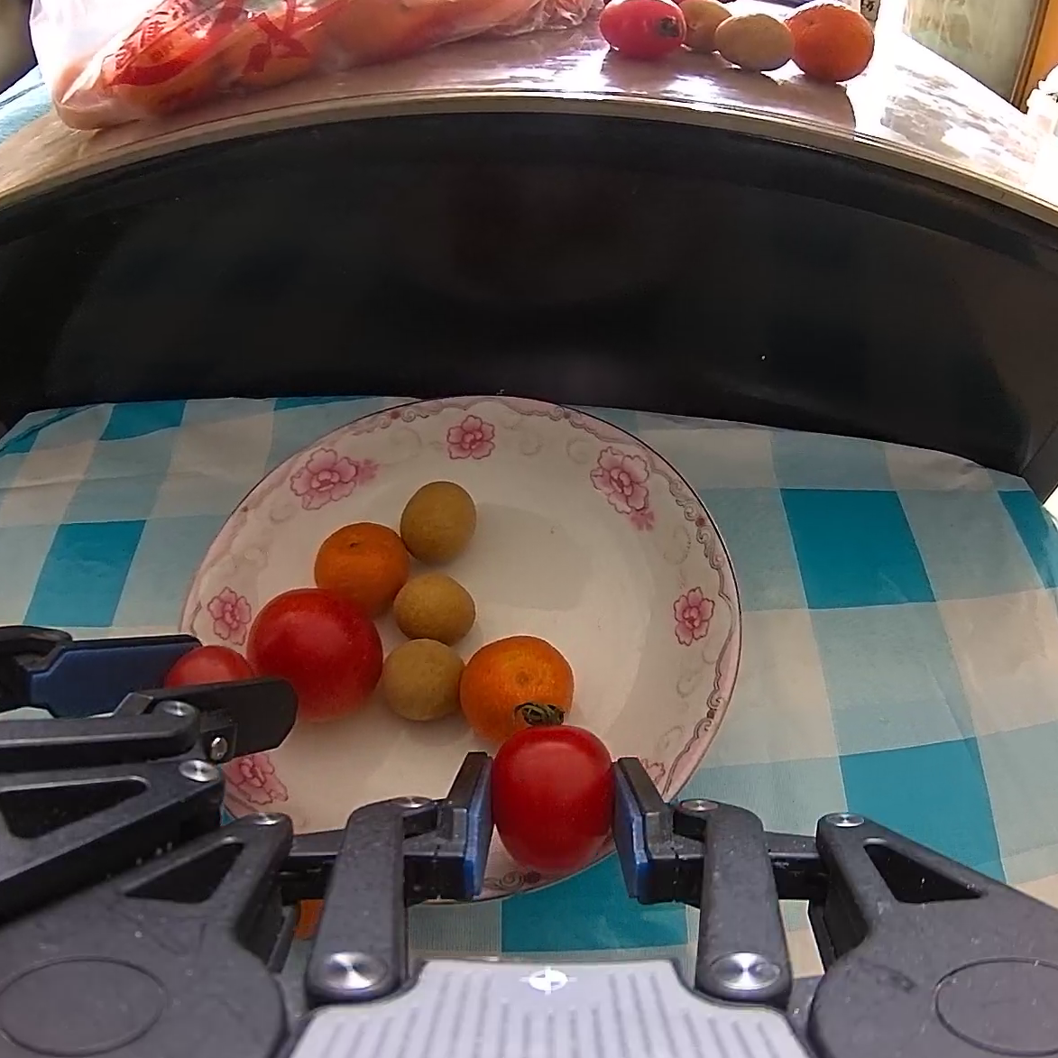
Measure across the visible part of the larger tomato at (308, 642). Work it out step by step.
Real size ~ 4.3 cm
Endpoints: (267, 603), (369, 699)
Apparent size = sqrt((369 - 267)**2 + (699 - 603)**2) = 140 px
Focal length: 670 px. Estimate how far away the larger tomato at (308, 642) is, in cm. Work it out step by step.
Distance from the camera = focal length * real size / apparent size = 670 * 4.3 / 140 = 20.6 cm
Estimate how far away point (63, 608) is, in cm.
24.2
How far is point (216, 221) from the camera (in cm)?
20.5
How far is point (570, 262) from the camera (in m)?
0.22
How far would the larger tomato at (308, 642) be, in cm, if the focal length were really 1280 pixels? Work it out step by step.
Distance from the camera = focal length * real size / apparent size = 1280 * 4.3 / 140 = 39.3 cm
